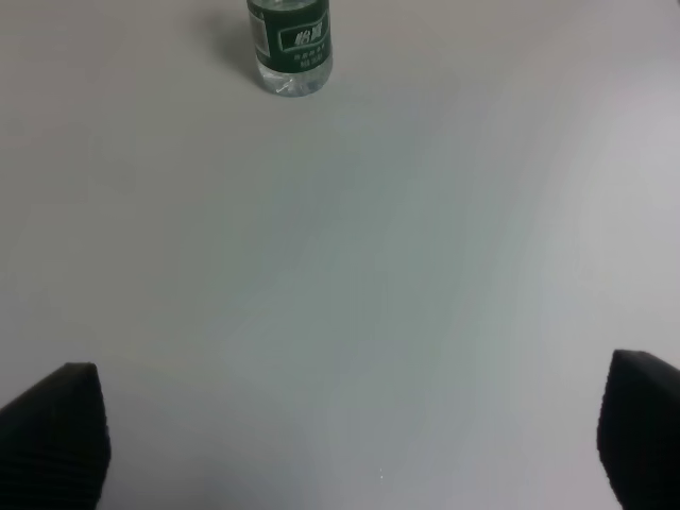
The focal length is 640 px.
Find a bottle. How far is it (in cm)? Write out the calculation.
Location: (289, 41)
Edge pixels: (254, 48), (332, 48)
Size in pixels = 332 − 254 = 78 px
Physical size ≈ 5.8 cm
Distance from the camera = focal length × physical size ÷ size in pixels = 640 × 5.8 ÷ 78 = 47.6 cm
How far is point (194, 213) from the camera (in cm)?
42.8
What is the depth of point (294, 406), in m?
0.345
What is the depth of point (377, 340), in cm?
36.7
